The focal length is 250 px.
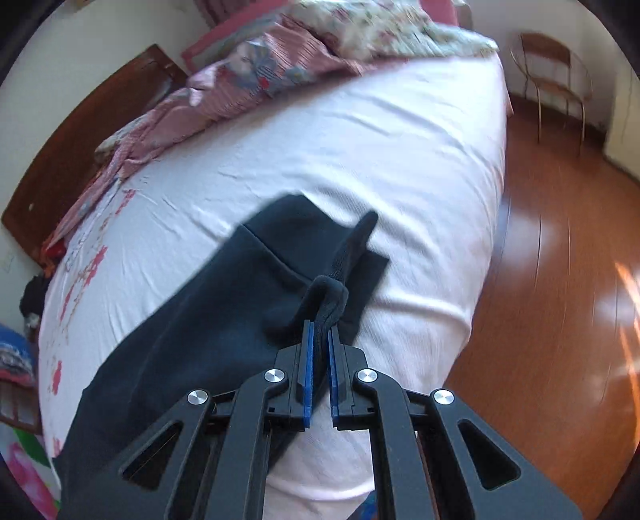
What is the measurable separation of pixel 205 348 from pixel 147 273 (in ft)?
0.579

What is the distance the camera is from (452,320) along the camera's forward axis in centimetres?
15.3

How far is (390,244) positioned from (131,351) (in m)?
0.268

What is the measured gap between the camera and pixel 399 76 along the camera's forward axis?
325mm

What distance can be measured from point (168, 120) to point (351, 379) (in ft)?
2.660

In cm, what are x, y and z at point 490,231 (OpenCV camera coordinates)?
(15.7, -3.4, 18.7)

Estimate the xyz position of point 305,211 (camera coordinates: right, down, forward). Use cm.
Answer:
(-1.2, -4.8, 20.5)

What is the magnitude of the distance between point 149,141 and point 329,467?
96.4 centimetres

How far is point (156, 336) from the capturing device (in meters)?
0.191

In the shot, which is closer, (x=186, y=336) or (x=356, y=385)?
(x=356, y=385)

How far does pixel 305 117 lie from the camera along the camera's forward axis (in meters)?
0.321

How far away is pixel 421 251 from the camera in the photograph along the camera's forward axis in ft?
0.548

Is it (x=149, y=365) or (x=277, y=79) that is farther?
(x=277, y=79)

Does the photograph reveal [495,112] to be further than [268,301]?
Yes

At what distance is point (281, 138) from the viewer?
0.309 m

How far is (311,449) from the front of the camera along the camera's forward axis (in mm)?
123

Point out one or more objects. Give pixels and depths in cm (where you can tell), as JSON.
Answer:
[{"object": "metal chair", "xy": [556, 80]}, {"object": "pants", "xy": [328, 291], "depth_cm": 14.1}]

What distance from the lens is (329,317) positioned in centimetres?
13.4
